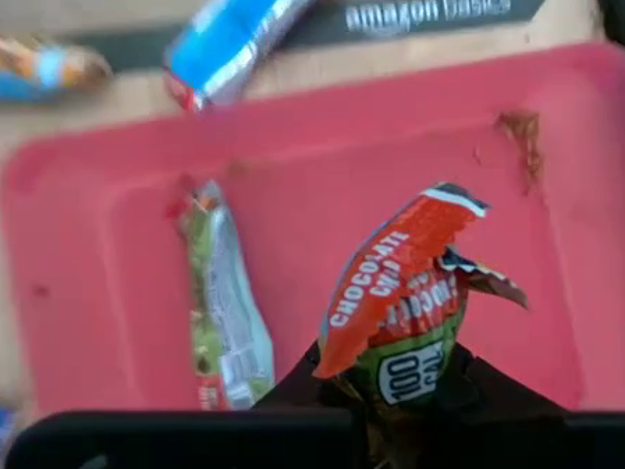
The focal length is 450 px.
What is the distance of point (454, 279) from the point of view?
0.229ft

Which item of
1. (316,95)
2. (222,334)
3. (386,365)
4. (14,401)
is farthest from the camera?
(14,401)

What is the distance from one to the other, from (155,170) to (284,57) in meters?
0.090

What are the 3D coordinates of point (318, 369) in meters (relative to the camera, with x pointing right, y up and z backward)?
(0.001, -0.020, -0.066)

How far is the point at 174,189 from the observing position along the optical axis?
236mm

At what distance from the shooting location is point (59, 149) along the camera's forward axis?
0.179m

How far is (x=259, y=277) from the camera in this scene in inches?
9.24

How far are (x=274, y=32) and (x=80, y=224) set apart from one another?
0.453ft

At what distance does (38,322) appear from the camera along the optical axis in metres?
0.175

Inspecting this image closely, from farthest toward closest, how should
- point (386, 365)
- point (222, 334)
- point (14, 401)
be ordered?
point (14, 401) > point (222, 334) > point (386, 365)

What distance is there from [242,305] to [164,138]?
0.081 meters

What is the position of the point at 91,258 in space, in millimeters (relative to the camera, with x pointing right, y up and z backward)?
(-113, -12, -233)

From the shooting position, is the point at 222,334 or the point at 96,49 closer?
the point at 222,334

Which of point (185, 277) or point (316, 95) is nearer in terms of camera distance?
point (316, 95)

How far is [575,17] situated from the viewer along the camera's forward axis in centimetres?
24.6

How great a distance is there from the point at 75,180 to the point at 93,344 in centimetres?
8.3

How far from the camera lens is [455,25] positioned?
0.803 feet

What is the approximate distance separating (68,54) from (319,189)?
0.134 meters

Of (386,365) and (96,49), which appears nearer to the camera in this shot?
(386,365)

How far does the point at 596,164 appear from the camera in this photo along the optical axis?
20.9 cm

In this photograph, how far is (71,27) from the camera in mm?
239

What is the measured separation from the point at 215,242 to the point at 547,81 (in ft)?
0.546

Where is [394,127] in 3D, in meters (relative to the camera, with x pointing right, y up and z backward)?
(0.044, 0.057, -0.238)
